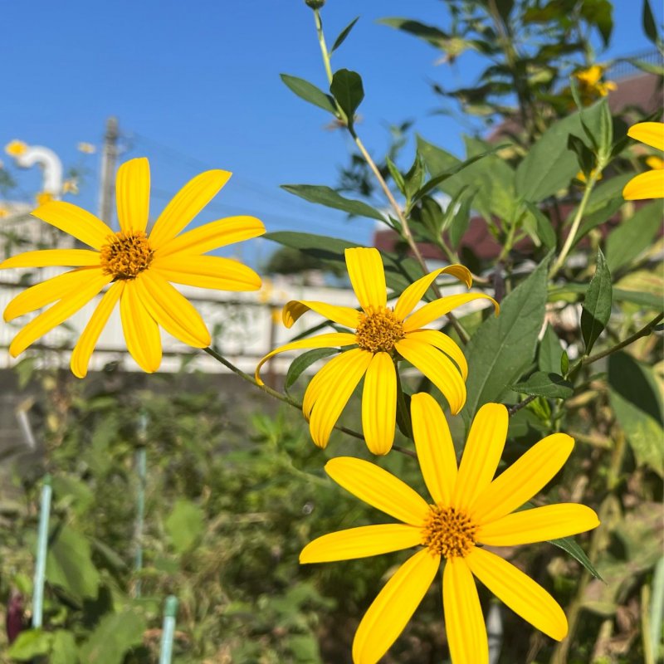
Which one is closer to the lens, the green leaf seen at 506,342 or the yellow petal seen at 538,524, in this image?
the yellow petal

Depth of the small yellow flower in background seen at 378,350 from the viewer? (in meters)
0.357 meters

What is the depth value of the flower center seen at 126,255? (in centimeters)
37.0 centimeters

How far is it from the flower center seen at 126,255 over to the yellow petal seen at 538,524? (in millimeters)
152 millimeters

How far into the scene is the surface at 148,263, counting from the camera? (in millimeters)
367 millimeters

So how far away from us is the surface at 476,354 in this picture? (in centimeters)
37.9 centimeters

